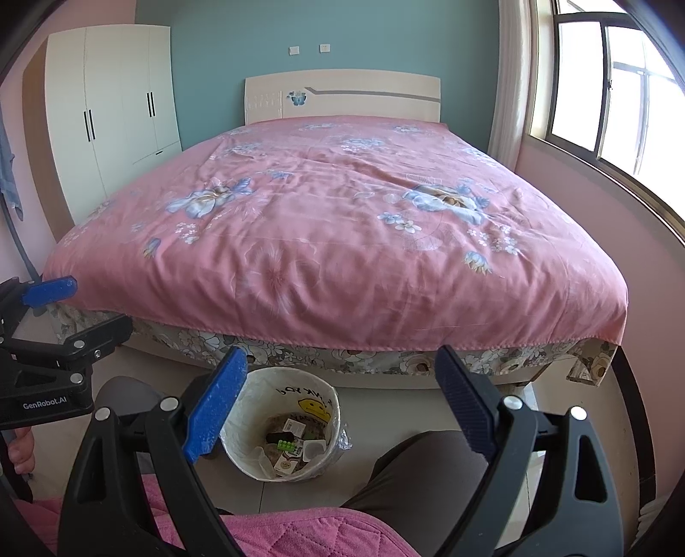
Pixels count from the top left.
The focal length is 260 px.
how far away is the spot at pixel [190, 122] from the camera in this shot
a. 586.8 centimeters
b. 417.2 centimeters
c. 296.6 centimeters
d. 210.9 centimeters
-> d
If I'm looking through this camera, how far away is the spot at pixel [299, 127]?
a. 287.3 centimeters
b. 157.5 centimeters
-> b
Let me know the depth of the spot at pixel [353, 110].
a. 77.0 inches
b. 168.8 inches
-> a
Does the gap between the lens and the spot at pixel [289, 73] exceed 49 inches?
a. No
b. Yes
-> b
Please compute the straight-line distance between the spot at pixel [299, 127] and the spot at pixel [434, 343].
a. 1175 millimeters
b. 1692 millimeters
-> b
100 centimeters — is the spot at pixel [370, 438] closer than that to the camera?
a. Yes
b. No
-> a
